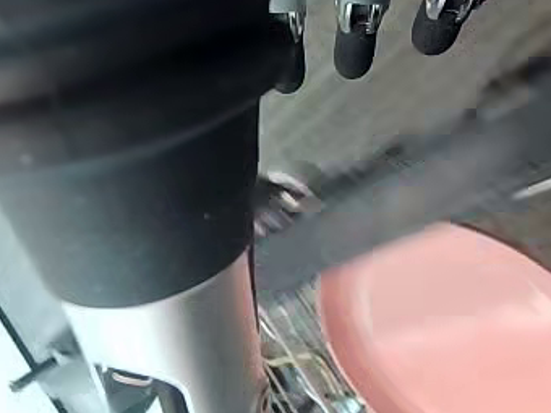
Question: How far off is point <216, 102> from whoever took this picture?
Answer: About 6.0 cm.

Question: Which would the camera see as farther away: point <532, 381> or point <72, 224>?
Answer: Point <532, 381> is deeper.

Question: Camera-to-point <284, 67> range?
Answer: Depth: 7.2 cm.

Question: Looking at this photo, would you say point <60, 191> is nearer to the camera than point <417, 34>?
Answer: Yes.

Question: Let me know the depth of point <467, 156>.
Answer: Roughly 15.4 cm from the viewpoint.

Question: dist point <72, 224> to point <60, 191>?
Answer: Close to 0.5 cm.

